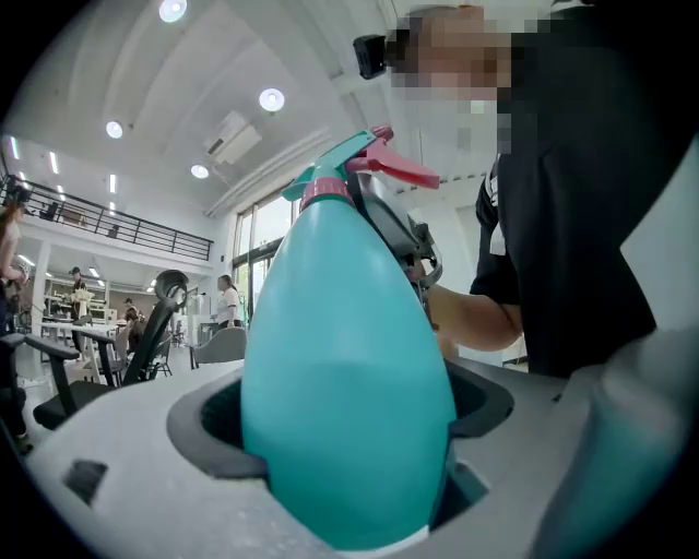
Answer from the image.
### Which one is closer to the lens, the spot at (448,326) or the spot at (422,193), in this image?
The spot at (448,326)

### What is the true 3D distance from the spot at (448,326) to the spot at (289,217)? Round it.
410 centimetres

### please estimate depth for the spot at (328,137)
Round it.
210 centimetres

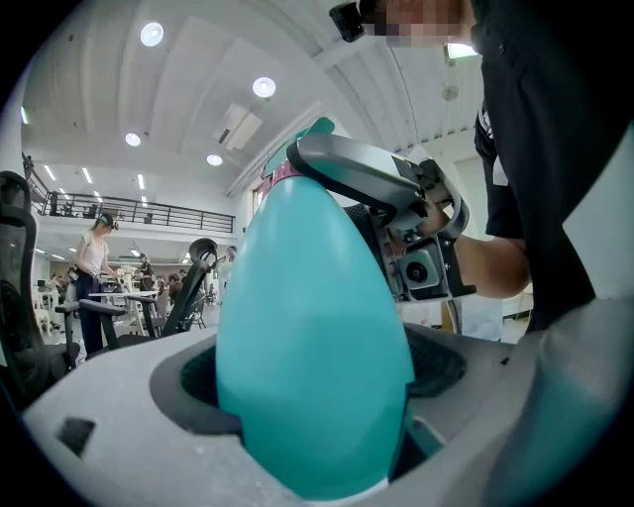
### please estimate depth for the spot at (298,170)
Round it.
8 centimetres

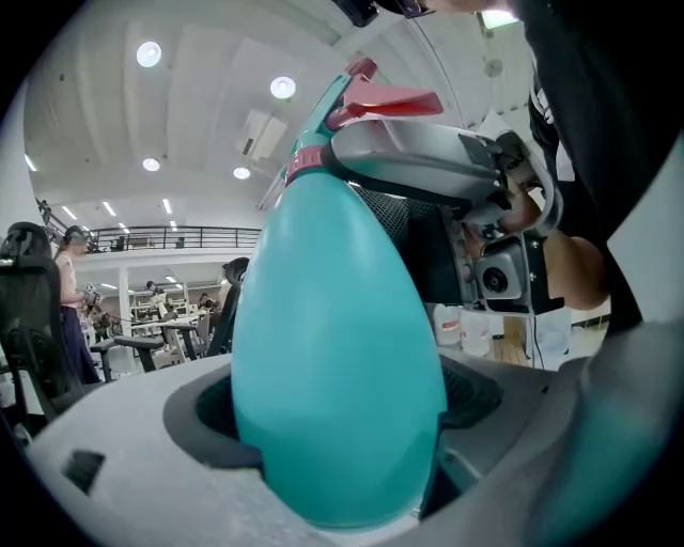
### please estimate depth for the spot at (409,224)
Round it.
13 centimetres

